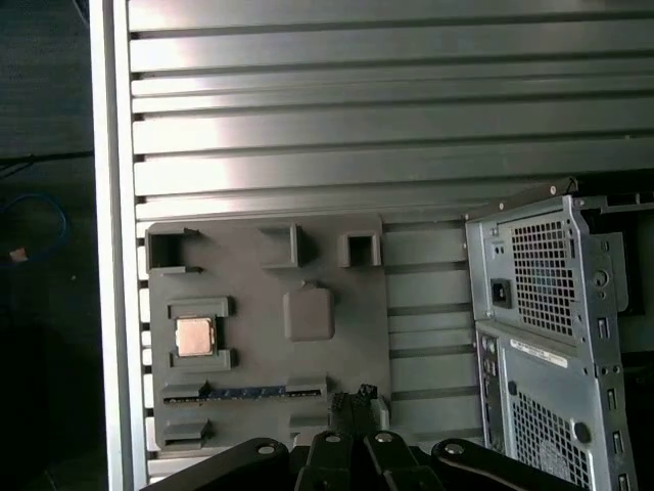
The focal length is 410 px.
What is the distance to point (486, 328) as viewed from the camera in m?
0.351

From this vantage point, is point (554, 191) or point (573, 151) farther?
point (573, 151)

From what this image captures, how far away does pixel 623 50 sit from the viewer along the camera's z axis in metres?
0.395

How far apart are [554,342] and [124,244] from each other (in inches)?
14.46

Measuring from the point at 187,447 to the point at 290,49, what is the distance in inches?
14.87

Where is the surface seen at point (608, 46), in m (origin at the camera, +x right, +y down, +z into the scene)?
(0.279, -0.202, 0.395)

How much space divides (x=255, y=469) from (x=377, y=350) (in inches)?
11.40

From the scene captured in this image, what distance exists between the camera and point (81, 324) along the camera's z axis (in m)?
1.218

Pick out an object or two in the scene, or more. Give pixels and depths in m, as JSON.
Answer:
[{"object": "cpu", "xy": [193, 336], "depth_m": 0.360}, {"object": "grey fixture plate", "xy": [337, 358], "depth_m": 0.375}, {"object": "long thin memory stick", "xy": [244, 391], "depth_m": 0.367}]

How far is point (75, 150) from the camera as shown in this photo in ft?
4.090

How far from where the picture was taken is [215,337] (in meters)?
0.363

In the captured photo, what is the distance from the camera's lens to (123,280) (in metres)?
0.385

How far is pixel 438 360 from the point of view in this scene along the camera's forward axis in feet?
1.260

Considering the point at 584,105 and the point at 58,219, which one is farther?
the point at 58,219

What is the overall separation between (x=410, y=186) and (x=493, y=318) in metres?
0.144

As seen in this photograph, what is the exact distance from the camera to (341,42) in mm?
392

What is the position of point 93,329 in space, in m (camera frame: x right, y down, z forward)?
(-0.704, 0.239, 1.217)
